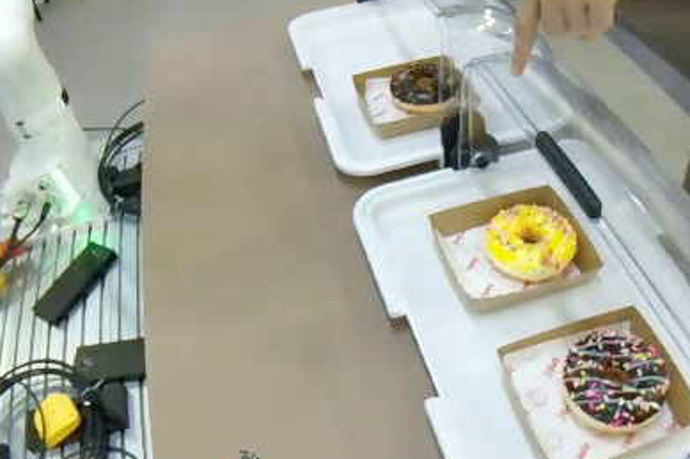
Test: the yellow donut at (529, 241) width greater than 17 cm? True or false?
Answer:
False.
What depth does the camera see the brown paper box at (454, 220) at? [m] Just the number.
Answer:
0.683
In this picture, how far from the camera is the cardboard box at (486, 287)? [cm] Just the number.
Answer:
63.3
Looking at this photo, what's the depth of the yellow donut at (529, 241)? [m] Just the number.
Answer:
0.654
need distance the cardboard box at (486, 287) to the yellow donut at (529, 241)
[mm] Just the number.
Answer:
71
